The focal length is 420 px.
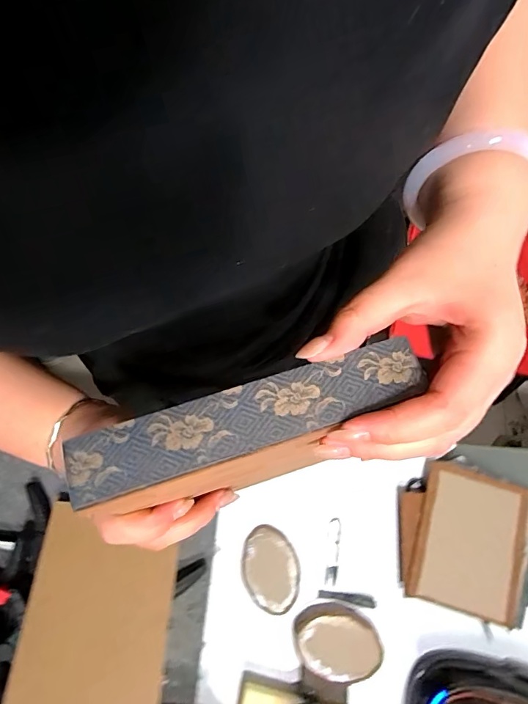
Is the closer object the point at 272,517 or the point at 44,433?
the point at 44,433

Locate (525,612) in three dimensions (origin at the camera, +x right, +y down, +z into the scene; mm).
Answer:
(390, 389, 626)

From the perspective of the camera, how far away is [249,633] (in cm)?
65.0

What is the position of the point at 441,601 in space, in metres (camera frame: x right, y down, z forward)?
(0.258, 0.364, 0.613)

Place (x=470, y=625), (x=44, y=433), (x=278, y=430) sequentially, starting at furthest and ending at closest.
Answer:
1. (x=470, y=625)
2. (x=44, y=433)
3. (x=278, y=430)

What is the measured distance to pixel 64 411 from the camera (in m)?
0.326

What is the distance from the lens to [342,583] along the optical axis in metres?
0.661

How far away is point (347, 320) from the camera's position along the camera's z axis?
0.199 meters

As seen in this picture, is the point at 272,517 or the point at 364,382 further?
the point at 272,517

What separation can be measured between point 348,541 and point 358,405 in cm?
56.5

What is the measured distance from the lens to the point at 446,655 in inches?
25.31

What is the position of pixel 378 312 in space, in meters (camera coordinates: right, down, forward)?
(0.054, -0.019, 0.199)

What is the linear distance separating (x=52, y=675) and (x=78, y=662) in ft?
0.110

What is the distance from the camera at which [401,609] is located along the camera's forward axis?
0.642 meters

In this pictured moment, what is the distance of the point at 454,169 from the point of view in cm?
24.2

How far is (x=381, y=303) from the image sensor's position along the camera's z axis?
200 mm

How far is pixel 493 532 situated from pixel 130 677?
56.9 cm

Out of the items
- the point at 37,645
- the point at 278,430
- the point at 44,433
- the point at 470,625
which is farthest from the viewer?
the point at 470,625

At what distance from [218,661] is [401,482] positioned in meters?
0.399

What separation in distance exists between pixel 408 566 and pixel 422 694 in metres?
0.175

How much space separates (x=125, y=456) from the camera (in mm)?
187

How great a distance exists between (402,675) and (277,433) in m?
0.661
